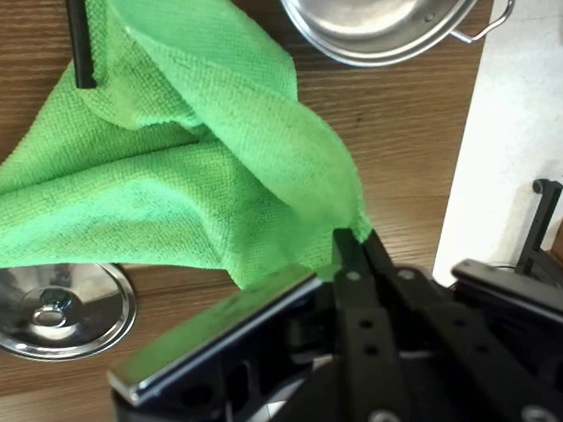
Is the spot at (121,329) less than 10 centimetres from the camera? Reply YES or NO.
NO.
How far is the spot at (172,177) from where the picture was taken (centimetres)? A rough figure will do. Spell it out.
Twenty-one centimetres.
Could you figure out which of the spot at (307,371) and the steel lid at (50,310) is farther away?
The steel lid at (50,310).
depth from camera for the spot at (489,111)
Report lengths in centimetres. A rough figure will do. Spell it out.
One hundred two centimetres.
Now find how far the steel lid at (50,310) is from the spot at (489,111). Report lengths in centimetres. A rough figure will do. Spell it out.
One hundred three centimetres.
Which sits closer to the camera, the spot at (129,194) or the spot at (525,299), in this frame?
The spot at (525,299).
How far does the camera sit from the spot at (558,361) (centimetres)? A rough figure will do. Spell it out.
Eleven centimetres.
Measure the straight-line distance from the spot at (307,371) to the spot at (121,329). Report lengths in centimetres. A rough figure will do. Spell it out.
Twenty-one centimetres.
